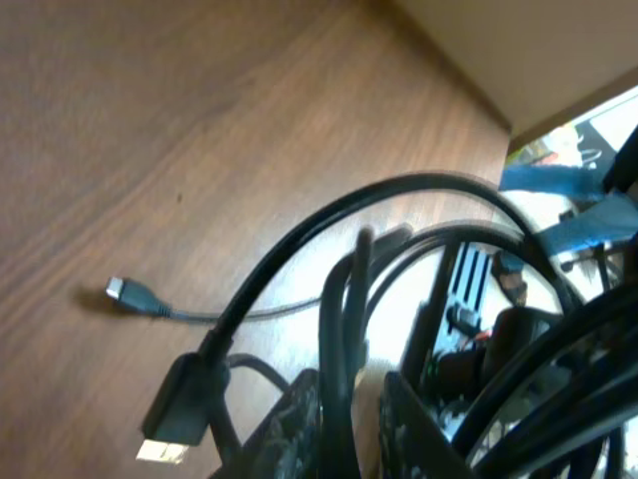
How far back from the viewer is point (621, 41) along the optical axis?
0.615m

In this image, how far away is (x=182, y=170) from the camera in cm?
41.2

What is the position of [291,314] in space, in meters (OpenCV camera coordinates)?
(-0.025, 0.072, 0.416)

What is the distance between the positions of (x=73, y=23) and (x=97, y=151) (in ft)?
0.429

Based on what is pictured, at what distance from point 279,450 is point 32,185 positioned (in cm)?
36.0

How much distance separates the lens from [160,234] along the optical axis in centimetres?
38.1

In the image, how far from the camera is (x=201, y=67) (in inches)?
18.28

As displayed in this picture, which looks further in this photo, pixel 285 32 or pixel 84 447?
pixel 285 32

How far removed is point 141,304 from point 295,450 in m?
0.314

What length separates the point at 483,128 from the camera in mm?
729

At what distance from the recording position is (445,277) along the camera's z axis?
0.529m

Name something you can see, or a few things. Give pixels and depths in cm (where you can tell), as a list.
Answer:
- small plug (126,289): 34.7 cm
- silver-tipped flat plug (180,413)

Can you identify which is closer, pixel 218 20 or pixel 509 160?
pixel 218 20

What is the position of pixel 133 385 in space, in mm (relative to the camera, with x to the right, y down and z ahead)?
(-136, 108, 331)

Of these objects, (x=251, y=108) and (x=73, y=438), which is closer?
(x=73, y=438)

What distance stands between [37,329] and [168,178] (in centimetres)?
15.7

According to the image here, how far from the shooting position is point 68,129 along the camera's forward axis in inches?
14.72

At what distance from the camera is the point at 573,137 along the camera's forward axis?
230.1cm
